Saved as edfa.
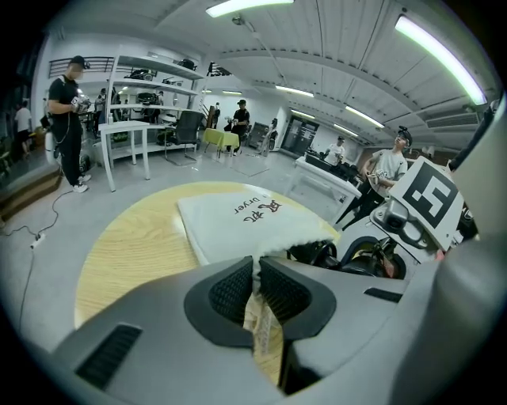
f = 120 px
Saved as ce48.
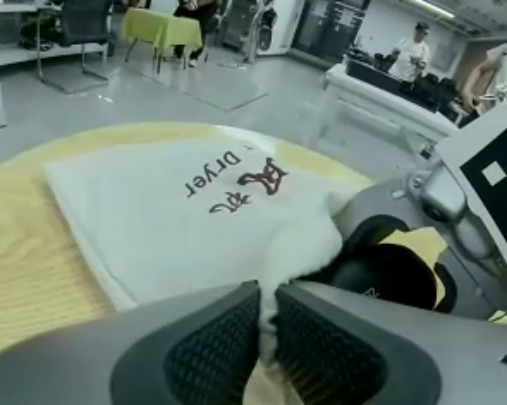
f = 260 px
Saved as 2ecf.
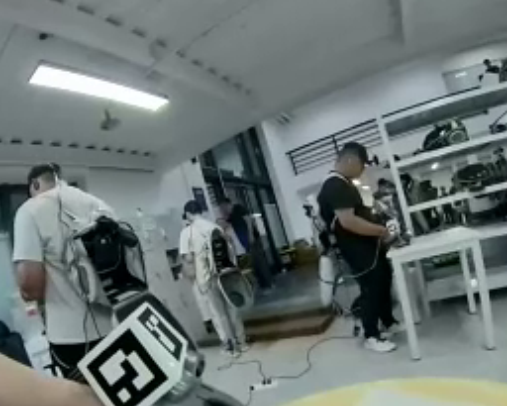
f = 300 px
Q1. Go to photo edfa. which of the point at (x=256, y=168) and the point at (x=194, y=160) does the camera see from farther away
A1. the point at (x=256, y=168)

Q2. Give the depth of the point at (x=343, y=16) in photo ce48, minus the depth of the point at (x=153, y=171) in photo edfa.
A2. 3.32 meters

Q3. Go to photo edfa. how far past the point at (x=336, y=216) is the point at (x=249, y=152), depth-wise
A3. 3.89 meters

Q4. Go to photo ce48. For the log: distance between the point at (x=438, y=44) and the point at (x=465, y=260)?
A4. 7.25 meters

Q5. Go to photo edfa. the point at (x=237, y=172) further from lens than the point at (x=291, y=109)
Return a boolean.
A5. false

